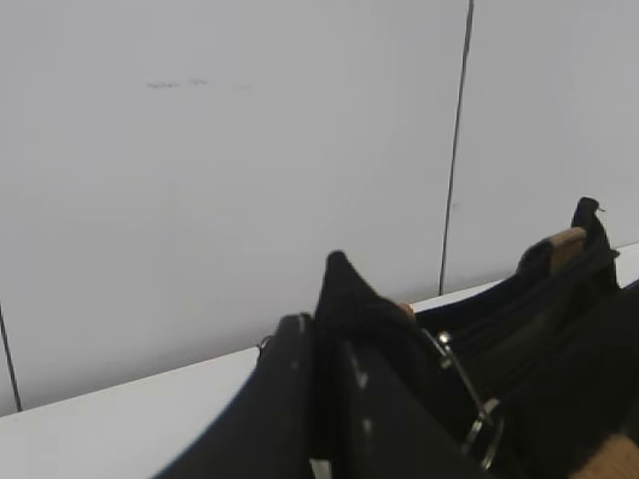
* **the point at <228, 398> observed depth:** 46.3 cm
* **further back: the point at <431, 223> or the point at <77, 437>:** The point at <431, 223>
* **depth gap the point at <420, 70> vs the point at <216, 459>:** 43.0 cm
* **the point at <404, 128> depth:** 52.2 cm
